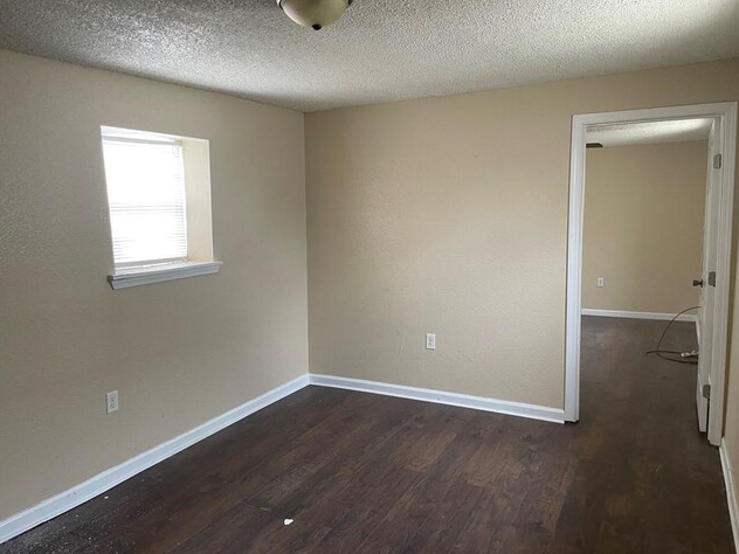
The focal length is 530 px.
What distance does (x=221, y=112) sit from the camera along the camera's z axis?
3485mm

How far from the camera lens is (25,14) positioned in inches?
78.4

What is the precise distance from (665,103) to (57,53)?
323 centimetres

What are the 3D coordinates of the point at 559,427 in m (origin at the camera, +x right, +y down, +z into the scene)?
(1.26, 0.99, 3.52)

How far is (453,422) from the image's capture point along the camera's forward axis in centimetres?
363

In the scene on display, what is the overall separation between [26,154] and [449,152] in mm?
2541

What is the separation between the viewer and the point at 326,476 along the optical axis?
9.56 ft

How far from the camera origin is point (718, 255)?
9.92ft

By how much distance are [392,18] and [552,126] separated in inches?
66.4

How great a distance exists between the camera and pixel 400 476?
2.90 meters

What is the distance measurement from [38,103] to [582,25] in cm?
248

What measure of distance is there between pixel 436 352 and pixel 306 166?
1.81 metres

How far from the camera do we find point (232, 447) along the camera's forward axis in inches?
130

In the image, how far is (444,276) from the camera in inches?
153

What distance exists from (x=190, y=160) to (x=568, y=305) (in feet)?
8.64

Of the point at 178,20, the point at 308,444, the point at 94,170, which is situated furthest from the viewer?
the point at 308,444

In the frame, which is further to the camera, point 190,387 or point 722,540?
point 190,387

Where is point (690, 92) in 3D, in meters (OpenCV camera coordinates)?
(1.84, -1.05, 3.04)

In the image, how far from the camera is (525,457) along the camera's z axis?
3094 millimetres

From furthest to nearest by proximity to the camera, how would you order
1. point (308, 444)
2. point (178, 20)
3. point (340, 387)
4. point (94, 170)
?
1. point (340, 387)
2. point (308, 444)
3. point (94, 170)
4. point (178, 20)

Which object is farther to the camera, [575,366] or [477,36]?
[575,366]

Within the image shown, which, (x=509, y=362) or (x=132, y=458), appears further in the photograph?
(x=509, y=362)

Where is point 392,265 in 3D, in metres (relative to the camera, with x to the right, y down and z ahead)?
(0.17, -0.08, 4.09)
